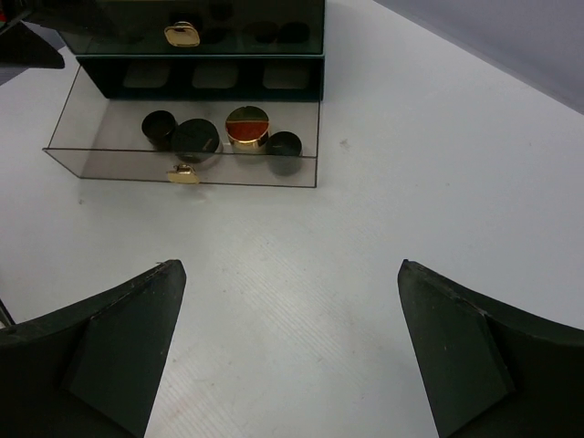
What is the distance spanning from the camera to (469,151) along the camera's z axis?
467mm

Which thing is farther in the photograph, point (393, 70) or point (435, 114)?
point (393, 70)

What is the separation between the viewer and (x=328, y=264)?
1.360 ft

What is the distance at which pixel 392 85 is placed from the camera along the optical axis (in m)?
0.521

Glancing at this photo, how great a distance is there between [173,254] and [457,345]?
38.2 cm

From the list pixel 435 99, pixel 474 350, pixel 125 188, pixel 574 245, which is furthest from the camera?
pixel 435 99

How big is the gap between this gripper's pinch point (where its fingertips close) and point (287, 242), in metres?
0.280

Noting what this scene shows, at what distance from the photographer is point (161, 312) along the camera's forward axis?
4.86 inches

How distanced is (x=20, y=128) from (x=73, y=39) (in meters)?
0.180

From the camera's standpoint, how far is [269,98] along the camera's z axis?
0.518 m

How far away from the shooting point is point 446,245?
1.362 ft

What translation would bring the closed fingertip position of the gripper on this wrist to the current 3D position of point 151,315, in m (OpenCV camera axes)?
(-0.044, 0.011, -0.034)

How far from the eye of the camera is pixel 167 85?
539mm

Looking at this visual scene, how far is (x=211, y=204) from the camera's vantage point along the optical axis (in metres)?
0.457

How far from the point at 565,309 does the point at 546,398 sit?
1.334 feet

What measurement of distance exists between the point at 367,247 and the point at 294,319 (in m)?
0.118

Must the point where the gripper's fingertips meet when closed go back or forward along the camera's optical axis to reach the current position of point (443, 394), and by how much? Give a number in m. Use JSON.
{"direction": "back", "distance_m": 0.045}

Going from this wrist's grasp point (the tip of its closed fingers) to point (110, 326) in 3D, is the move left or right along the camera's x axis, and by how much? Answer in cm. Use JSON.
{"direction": "left", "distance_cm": 4.5}

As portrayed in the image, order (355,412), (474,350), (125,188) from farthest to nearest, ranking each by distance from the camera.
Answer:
(125,188) > (355,412) > (474,350)

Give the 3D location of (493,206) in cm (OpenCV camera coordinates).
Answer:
(24.7, -1.3, 43.2)

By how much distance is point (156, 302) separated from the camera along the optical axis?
0.393 ft

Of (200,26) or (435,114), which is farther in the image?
(435,114)

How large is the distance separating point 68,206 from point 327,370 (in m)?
0.384

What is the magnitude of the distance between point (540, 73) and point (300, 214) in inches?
16.29

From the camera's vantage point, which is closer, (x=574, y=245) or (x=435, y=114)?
(x=574, y=245)

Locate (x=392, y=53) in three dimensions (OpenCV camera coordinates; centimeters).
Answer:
(16.0, -25.3, 54.9)

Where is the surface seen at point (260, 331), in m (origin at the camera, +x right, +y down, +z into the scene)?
(-0.030, 0.123, 0.387)
